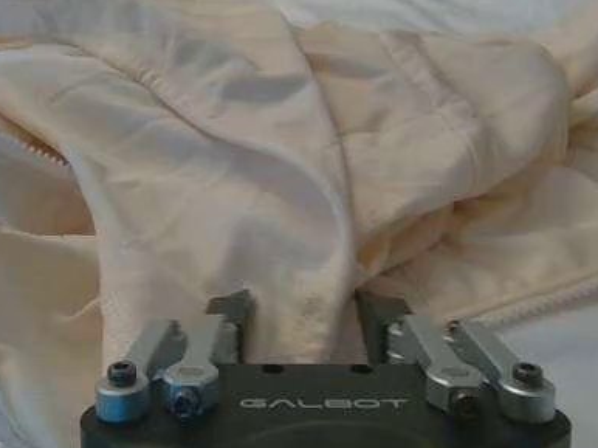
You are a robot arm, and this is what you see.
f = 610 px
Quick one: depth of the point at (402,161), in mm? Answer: Relative to the camera, the point at (402,161) sits at a depth of 248 mm.
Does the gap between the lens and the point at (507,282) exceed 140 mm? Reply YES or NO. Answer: YES
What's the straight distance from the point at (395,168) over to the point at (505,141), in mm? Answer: The segment joining the point at (395,168) and the point at (505,141) has a length of 61 mm.
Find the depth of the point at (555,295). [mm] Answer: Relative to the camera, the point at (555,295) sits at a depth of 233 mm.
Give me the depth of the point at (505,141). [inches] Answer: The estimated depth of the point at (505,141) from the camera is 10.7 in.
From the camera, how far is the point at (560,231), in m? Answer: The camera is separated from the point at (560,231) by 0.262 m.
